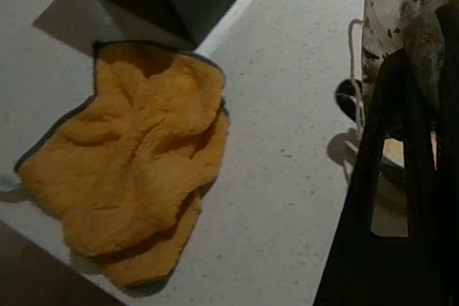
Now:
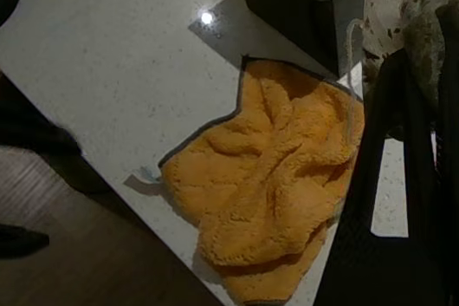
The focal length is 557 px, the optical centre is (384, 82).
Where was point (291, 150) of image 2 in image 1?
[150, 128]
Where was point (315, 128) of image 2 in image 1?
[175, 101]
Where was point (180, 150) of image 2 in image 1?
[36, 150]
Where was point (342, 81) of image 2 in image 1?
[198, 50]
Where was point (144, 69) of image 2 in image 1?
out of view
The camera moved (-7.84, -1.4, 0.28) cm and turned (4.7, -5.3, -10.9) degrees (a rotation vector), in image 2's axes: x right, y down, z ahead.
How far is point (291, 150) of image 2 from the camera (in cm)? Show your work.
In image 1: (150, 128)
Lens distortion: small
Corrected for the turn = (150, 128) rotated by (-4.7, 5.3, 10.9) degrees = (198, 133)
Disparity in x = 198 - 291 = -93 px
Pixels from centre = 198 - 384 = -186 px
Depth = (focal length · move right - pixels from centre · move ahead) / disparity = (557 · (-7.84) - (-186) · 0.28) / (-93) = (-4366.88 - (-52.08)) / (-93) = -4314.8 / (-93) = 46.4 cm
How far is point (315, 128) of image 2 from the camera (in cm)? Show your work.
In image 1: (175, 101)
Lens distortion: small
Corrected for the turn = (175, 101) rotated by (-4.7, 5.3, 10.9) degrees = (227, 111)
Disparity in x = 227 - 315 = -88 px
Pixels from centre = 227 - 384 = -157 px
Depth = (focal length · move right - pixels from centre · move ahead) / disparity = (557 · (-7.84) - (-157) · 0.28) / (-88) = (-4366.88 - (-43.96)) / (-88) = -4322.92 / (-88) = 49.1 cm
